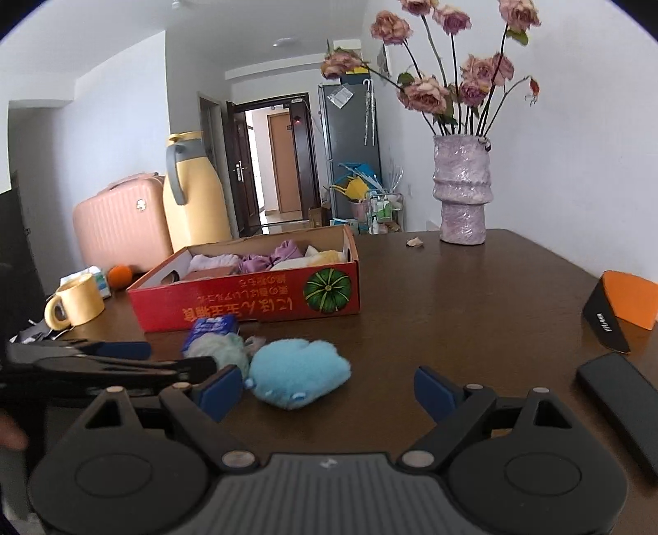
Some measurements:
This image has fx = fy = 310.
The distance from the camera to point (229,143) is 12.5ft.
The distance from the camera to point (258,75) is 12.2ft.
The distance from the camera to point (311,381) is 0.8ft.
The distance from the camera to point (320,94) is 8.7ft.
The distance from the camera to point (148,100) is 7.1ft.
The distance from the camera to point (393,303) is 1.3ft.
